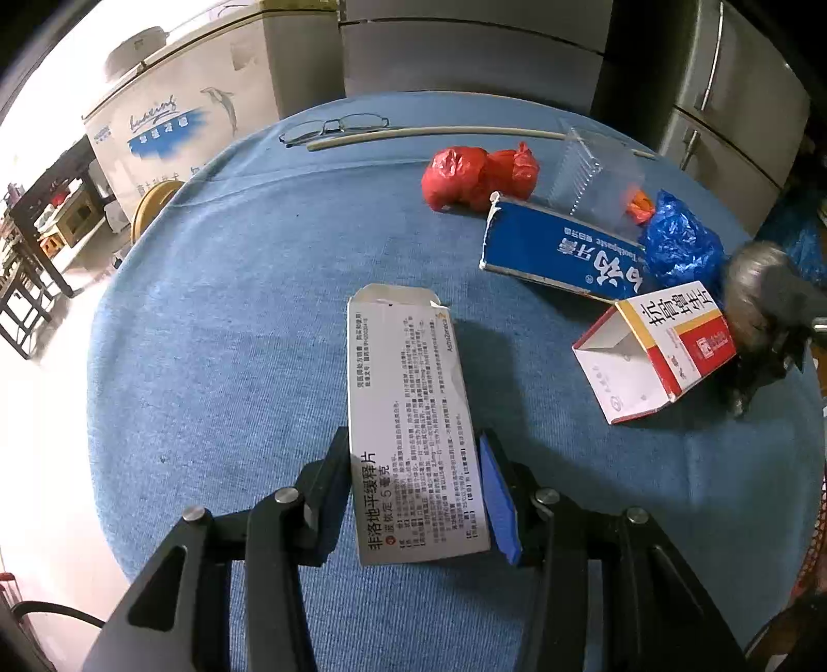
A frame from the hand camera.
1. Suppose the blue cloth near (233,310) doesn't move. Would the long pale stick near (439,131) have to travel farther from the camera or closer to the camera to reach it?
Closer.
2. The blue toothpaste box near (561,248) doesn't move, so does the long pale stick near (439,131) have to travel farther from the camera or closer to the camera to get to it?
Closer.
3. When the long white medicine box near (409,429) is moved over to the long pale stick near (439,131), does it end up farther from the camera or closer to it?
Farther.
4. In the photo, does the blue toothpaste box near (561,248) lie right or left of the long white medicine box near (409,429)?
Right.
5. Can you tell me if the blue cloth near (233,310) is right or left of the knotted red bag near (476,176) in this shot?
Left.
6. If the gripper fingers can only open to 3.7 inches, is the long white medicine box near (409,429) narrow enough to fit between them?
Yes.
